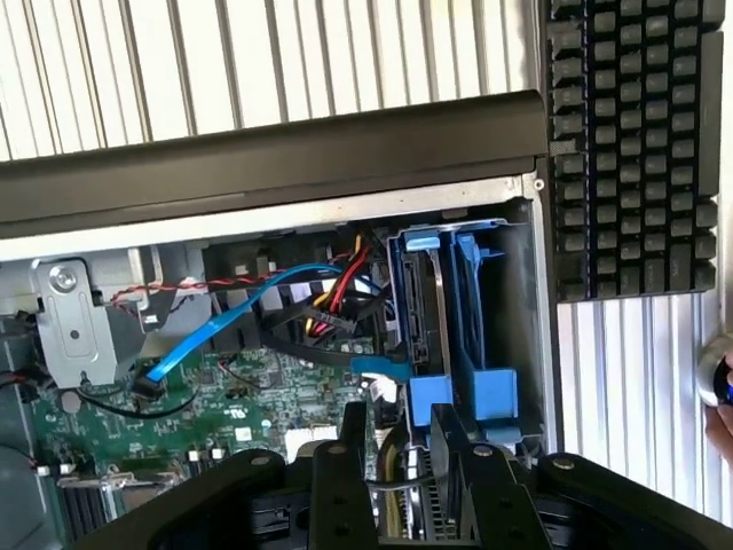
Input: Relative to the camera, is the black keyboard seen at (629, 149) nearer than the disk seen at (440, 308)? Return a boolean.
Output: false
Input: Camera-to-bench seen at (229, 69) range? No need to be exact.
Output: Relative to the camera, the bench seen at (229, 69) sits at a depth of 358 mm.
Input: Find the distance between the spot at pixel (425, 110) and the camera. No need to be exact.
Output: Relative to the camera, the spot at pixel (425, 110) sits at a depth of 198 mm.
Input: What distance is the spot at pixel (439, 85) from the camera at? No need to be exact.
Output: From where the picture was taken, the spot at pixel (439, 85) is about 352 mm away.
Input: Which of these two is further from the camera: the spot at pixel (668, 528), the spot at pixel (643, 301)?
Output: Of the spot at pixel (668, 528) and the spot at pixel (643, 301), the one with the larger depth is the spot at pixel (643, 301).
Input: Tell me the distance from the viewpoint to the spot at pixel (552, 400). No need to be exact.
Output: The z-distance from the camera to the spot at pixel (552, 400) is 214 mm.
Input: Tell me the distance from the viewpoint to the spot at pixel (675, 470). No need to be exact.
Output: From the lens, the spot at pixel (675, 470) is about 393 mm away.
